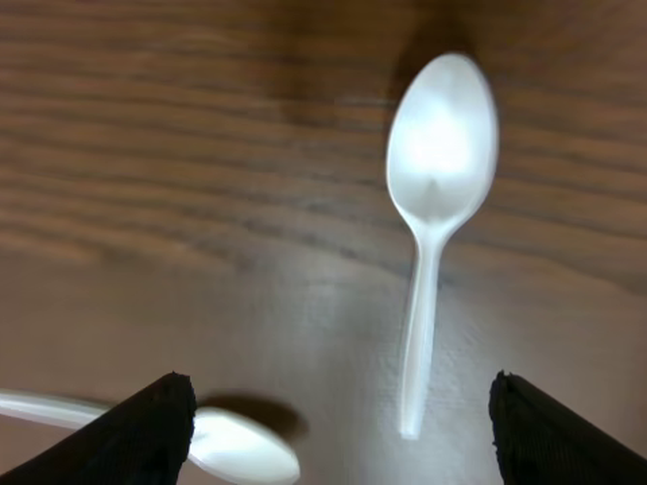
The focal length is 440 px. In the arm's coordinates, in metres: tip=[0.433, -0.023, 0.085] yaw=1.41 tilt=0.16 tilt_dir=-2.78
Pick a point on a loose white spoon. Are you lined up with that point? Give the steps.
Loose white spoon: pixel (438, 148)
Spot straight below the gripper: (353, 255)
Error right in the picture ≈ 0.029 m
Error up in the picture ≈ 0.045 m
Picture right, in the arm's axes = (cos(yaw), sin(yaw)) = (cos(1.41), sin(1.41)) = (0.160, 0.987)
Picture up, in the arm's axes = (-sin(yaw), cos(yaw)) = (-0.987, 0.160)
Move = error right × picture right + error up × picture up = 0.029 × (0.160, 0.987) + 0.045 × (-0.987, 0.160) = (-0.040, 0.036) m
Target = tip + move = (0.433, -0.023) + (-0.040, 0.036) = (0.393, 0.013) m
Length of the move = √((-0.040)² + 0.036²) = 0.054 m
Lined up (within 0.02 m)? 0.054 ≥ 0.02, so no
